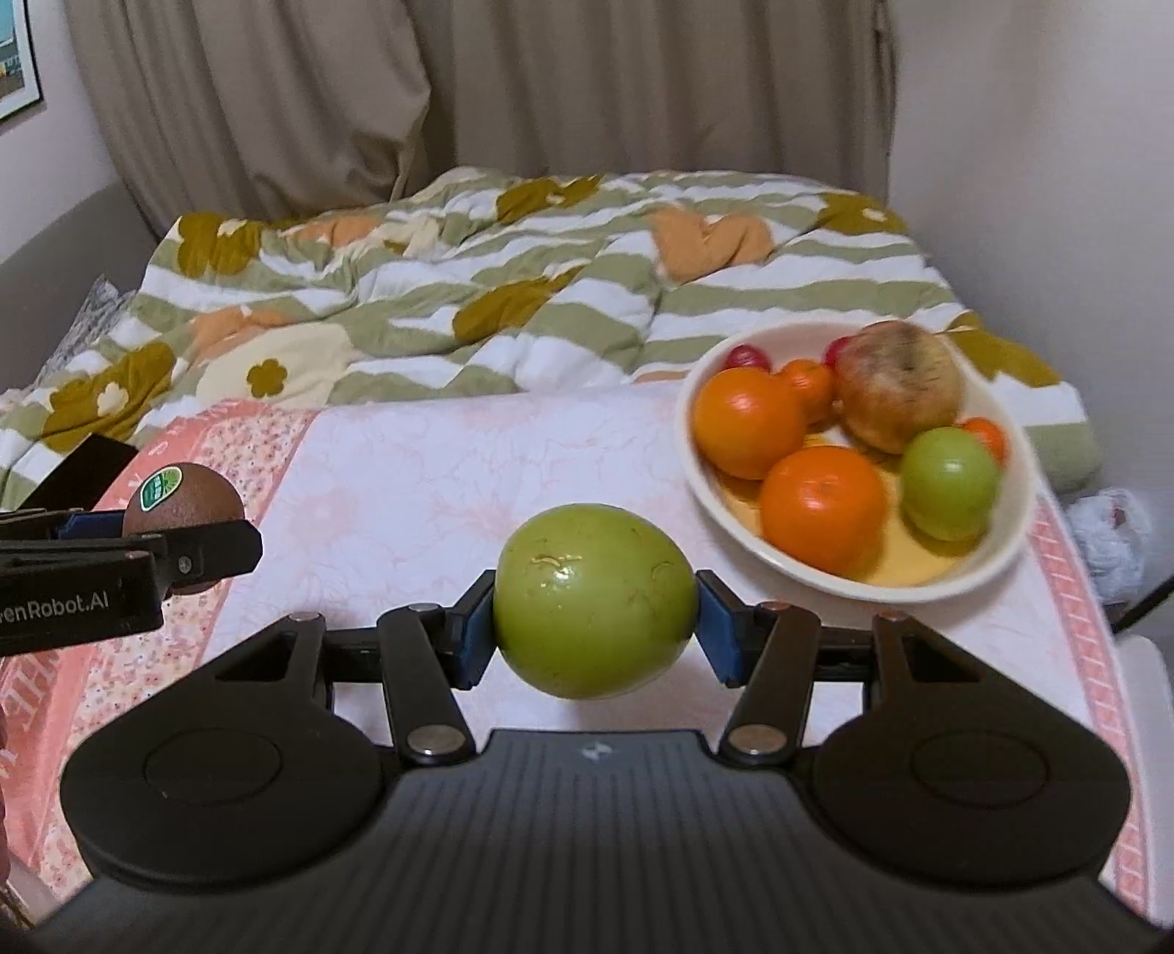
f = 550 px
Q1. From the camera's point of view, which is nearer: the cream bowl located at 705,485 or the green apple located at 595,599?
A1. green apple

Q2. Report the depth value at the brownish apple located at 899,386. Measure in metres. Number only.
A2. 0.236

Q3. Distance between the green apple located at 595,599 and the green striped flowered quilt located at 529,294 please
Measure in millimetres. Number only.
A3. 683

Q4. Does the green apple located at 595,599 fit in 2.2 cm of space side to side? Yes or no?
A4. no

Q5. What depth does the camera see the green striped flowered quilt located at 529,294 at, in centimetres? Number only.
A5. 73.9

